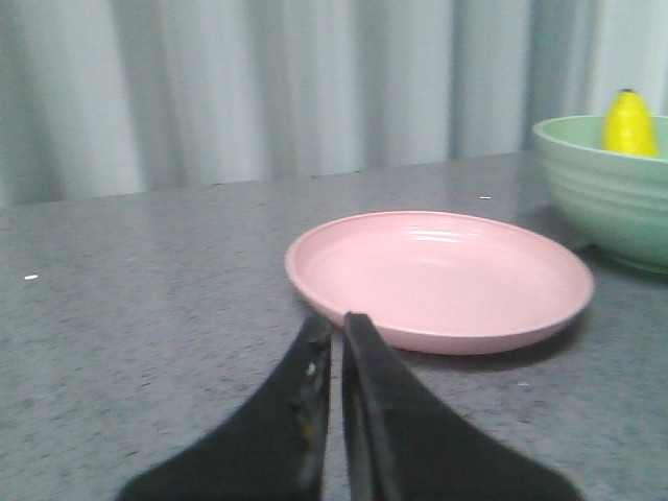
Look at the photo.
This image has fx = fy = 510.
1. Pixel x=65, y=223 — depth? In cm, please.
Around 52.3cm.
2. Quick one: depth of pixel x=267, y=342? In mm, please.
Around 318mm.
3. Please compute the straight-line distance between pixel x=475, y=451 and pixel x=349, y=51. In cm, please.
Around 65.0cm.
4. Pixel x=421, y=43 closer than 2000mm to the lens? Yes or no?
Yes.
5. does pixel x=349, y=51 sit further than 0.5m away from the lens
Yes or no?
Yes.
